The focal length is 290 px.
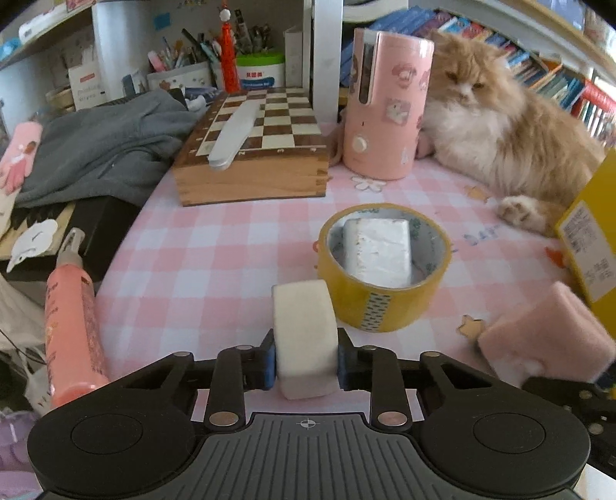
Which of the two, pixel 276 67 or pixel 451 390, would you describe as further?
pixel 276 67

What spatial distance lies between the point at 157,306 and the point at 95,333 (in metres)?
0.053

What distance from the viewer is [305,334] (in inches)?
4.93

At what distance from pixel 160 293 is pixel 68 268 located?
3.14 inches

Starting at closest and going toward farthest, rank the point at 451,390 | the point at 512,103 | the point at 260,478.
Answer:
the point at 260,478 → the point at 451,390 → the point at 512,103

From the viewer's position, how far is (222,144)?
0.237 metres

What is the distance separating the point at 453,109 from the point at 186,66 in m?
0.503

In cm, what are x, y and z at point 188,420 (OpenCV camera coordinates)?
(-2.9, 3.7, 5.7)

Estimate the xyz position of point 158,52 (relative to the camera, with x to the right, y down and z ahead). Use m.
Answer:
(-0.318, -0.449, 0.419)

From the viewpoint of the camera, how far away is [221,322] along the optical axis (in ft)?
0.600

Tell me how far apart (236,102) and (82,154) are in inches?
9.07

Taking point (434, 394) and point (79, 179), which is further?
point (79, 179)

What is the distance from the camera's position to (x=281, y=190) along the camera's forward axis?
266 millimetres

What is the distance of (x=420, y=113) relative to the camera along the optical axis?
253mm

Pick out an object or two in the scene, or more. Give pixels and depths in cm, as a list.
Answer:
- pink checked table cover (215, 254): 22.3 cm
- wooden chess box (254, 154): 24.3 cm
- pink bottle (70, 322): 13.2 cm
- white block (305, 339): 12.4 cm
- pink cylinder (385, 107): 24.2 cm

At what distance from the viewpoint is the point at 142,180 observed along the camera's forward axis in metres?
0.278

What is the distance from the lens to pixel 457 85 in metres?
0.286

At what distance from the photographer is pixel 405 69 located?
0.689 feet
